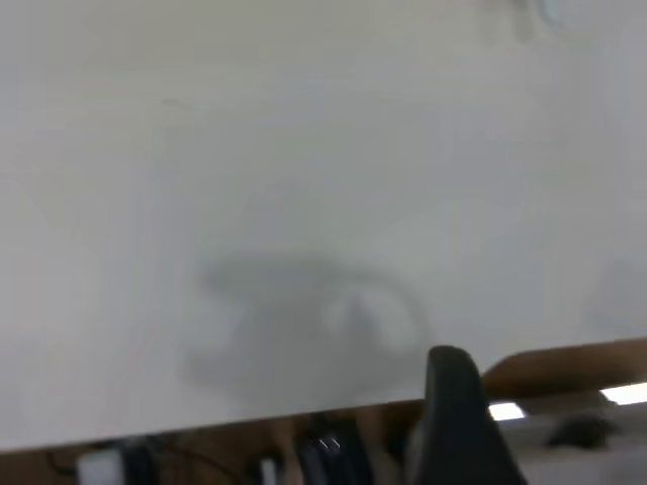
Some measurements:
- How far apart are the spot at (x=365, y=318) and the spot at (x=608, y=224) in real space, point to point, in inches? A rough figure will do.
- about 7 in
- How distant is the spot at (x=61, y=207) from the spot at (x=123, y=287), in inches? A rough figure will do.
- about 3 in
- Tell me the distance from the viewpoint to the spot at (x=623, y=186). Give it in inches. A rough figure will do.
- about 18 in
